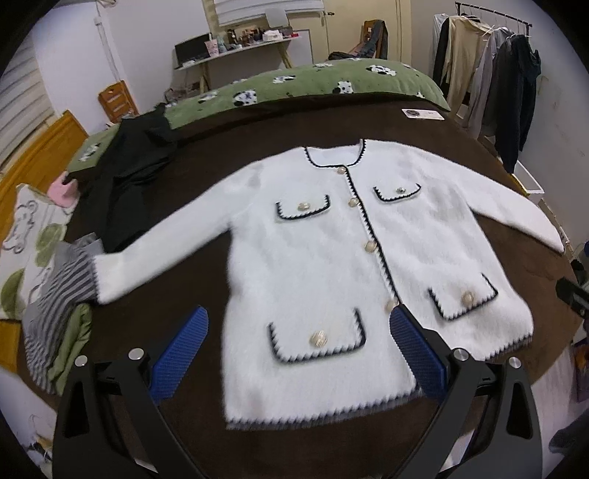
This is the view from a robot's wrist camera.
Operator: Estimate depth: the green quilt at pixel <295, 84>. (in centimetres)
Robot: 68.5 centimetres.
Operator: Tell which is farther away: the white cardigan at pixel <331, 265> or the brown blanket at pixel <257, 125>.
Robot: The brown blanket.
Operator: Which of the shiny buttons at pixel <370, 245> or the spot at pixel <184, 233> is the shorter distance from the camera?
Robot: The shiny buttons at pixel <370, 245>.
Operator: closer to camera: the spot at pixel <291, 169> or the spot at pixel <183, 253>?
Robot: The spot at pixel <183, 253>.
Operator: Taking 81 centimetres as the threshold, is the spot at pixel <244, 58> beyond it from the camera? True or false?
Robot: True.
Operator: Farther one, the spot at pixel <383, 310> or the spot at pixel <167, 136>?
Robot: The spot at pixel <167, 136>.
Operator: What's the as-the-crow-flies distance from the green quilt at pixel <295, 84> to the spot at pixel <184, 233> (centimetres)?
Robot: 65.6 centimetres.
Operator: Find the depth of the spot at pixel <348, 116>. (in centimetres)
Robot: 68.9 centimetres.
